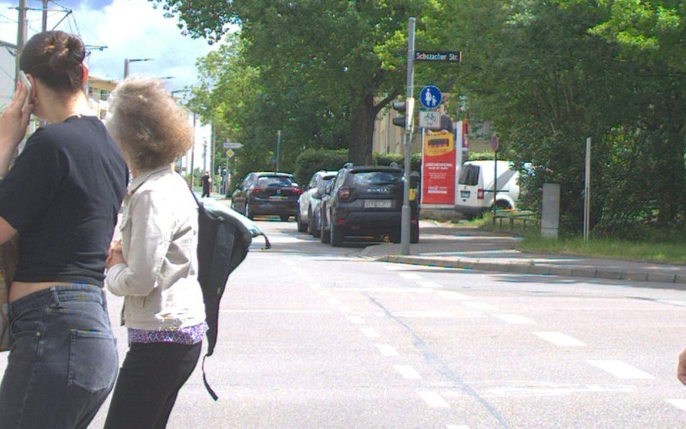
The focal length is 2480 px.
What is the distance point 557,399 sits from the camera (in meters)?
15.2

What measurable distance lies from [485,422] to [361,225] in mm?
36522

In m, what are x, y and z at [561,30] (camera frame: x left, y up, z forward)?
(-3.92, 3.27, 44.39)

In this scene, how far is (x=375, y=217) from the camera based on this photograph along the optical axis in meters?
50.0

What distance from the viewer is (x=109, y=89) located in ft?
21.2

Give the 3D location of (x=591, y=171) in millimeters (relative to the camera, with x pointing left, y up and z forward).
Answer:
(-4754, 808, 47344)

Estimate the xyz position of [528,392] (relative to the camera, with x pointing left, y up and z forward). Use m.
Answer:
(-1.18, -1.13, 15.85)

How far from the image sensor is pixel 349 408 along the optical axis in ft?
47.4

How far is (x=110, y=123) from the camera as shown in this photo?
651 cm

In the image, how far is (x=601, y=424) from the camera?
1385 centimetres

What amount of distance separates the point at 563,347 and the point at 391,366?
7.48 ft

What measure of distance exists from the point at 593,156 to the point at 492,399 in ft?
108

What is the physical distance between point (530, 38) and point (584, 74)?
6.19m

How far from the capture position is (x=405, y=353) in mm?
18626

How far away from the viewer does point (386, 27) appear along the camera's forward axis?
79.8 m

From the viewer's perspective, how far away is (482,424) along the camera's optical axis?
45.1 ft
